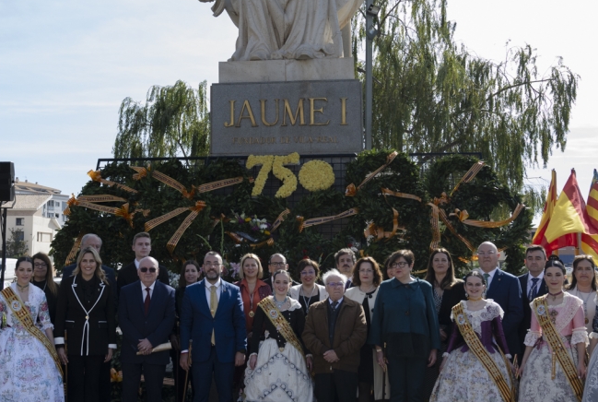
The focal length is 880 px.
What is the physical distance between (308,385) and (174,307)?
4.40 ft

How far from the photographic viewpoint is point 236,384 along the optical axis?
8073 millimetres

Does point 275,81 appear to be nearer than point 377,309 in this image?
No

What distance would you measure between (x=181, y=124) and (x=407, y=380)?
20.9m

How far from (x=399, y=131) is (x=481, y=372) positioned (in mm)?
15769

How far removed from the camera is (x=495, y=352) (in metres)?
7.09

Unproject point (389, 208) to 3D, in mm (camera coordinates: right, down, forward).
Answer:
(1003, 84, 9989)

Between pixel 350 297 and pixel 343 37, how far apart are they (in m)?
6.02

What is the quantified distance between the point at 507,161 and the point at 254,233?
13.7 meters

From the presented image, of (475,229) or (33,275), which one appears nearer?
(33,275)

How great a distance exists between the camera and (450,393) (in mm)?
7100

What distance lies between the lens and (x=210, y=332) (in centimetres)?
776

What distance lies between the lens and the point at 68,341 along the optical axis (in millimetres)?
7417

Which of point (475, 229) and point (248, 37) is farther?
point (248, 37)

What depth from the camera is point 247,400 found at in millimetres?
7527

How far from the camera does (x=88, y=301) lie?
7487 mm

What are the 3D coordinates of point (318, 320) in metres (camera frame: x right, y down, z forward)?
(0.16, 1.00, 7.48)

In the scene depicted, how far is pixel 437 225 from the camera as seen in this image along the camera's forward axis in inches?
387

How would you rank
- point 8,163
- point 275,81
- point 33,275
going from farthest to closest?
1. point 275,81
2. point 8,163
3. point 33,275

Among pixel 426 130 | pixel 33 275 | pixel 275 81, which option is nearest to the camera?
pixel 33 275

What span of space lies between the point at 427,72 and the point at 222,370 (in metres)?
15.9

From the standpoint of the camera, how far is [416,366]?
24.5ft

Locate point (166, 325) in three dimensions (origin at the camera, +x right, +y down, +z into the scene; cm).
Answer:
(-116, 108, 767)
